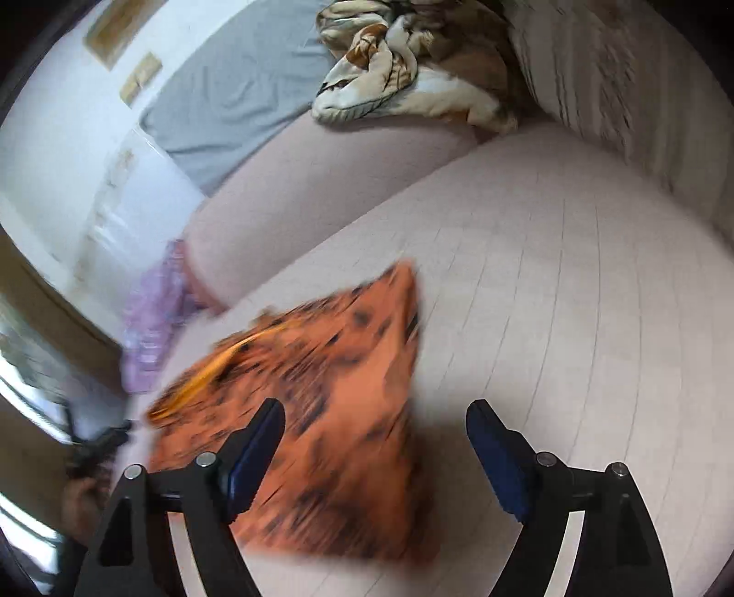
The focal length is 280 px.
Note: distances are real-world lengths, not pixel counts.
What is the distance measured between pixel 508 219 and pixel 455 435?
18.1 centimetres

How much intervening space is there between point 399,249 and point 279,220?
0.25 meters

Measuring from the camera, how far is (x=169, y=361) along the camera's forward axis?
1.830 ft

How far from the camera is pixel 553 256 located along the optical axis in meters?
0.17

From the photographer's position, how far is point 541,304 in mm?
153

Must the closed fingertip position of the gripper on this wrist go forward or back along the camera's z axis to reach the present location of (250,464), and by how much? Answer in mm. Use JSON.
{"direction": "back", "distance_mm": 55}

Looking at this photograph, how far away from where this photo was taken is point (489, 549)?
0.301ft

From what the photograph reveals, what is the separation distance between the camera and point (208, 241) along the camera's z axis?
47.0 cm

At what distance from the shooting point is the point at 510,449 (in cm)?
7.3

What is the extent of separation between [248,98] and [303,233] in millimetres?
328

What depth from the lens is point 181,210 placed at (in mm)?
635

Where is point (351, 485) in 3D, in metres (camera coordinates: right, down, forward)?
(-0.010, 0.089, 0.135)

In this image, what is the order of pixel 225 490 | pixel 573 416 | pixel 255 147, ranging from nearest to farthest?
pixel 225 490 < pixel 573 416 < pixel 255 147

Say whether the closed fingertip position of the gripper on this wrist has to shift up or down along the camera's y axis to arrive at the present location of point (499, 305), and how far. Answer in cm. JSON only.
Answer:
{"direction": "up", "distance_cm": 4.7}

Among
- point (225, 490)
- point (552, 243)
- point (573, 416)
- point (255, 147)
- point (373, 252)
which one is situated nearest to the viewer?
point (225, 490)

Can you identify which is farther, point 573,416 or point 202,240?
point 202,240

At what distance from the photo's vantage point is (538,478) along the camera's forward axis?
6.0 cm

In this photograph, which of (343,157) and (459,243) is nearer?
(459,243)

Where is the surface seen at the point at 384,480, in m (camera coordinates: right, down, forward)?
(0.007, 0.081, 0.129)

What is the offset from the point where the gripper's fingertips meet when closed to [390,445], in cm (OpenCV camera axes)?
(1.0, 2.9, 1.2)

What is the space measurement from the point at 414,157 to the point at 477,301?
0.917ft

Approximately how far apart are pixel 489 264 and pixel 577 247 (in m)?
0.07

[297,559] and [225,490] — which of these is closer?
[225,490]

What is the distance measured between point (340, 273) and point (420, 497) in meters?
0.24

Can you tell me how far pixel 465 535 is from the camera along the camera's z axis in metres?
0.10

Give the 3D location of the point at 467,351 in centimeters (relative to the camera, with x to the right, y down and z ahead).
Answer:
(6.0, 1.8, 16.7)

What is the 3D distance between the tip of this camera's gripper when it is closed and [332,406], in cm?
5.8
